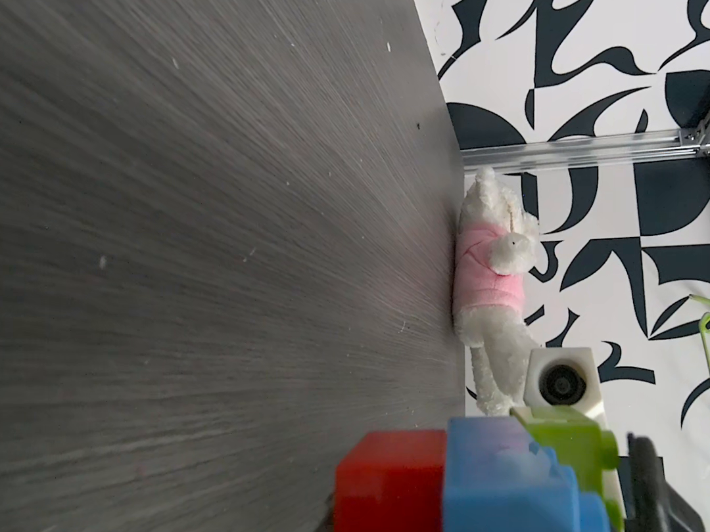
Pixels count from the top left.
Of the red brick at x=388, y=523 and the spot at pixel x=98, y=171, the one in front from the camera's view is the red brick at x=388, y=523.
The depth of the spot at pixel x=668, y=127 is 0.62 m.
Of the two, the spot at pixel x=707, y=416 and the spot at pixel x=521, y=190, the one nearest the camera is the spot at pixel x=707, y=416.
